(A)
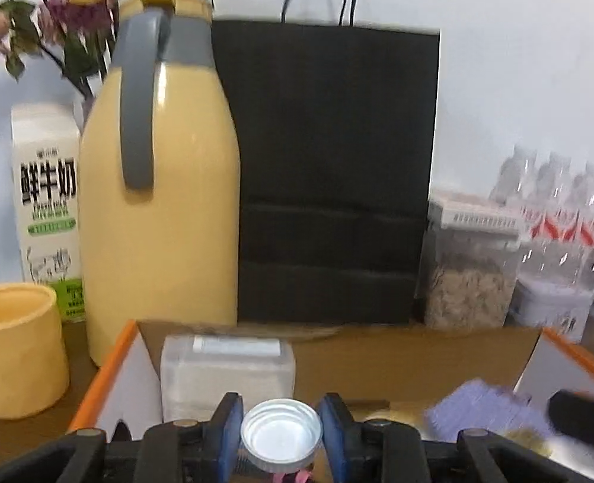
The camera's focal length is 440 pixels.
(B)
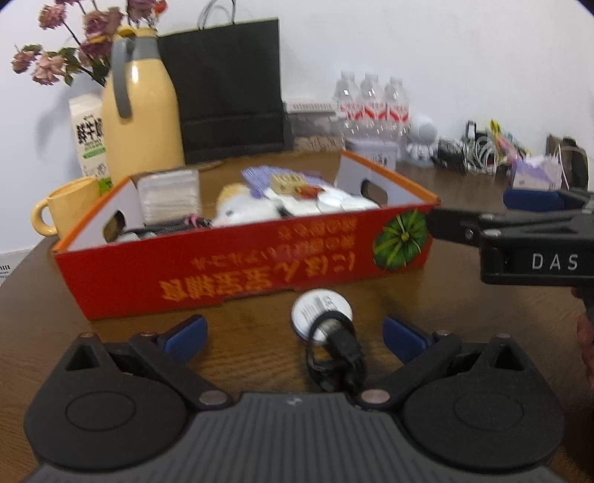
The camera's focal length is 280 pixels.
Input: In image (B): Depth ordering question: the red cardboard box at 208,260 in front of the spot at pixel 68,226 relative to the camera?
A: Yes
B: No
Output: A
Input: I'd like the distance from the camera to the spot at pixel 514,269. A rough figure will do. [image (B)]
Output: 4 in
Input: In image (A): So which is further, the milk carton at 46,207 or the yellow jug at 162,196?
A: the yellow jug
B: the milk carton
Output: B
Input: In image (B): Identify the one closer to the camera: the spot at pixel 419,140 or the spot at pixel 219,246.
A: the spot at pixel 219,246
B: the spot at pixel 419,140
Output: A
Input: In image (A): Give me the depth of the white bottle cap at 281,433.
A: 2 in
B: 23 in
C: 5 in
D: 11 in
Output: C
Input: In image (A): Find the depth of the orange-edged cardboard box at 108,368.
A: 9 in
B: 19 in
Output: A
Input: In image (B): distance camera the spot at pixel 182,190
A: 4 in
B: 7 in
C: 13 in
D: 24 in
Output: C
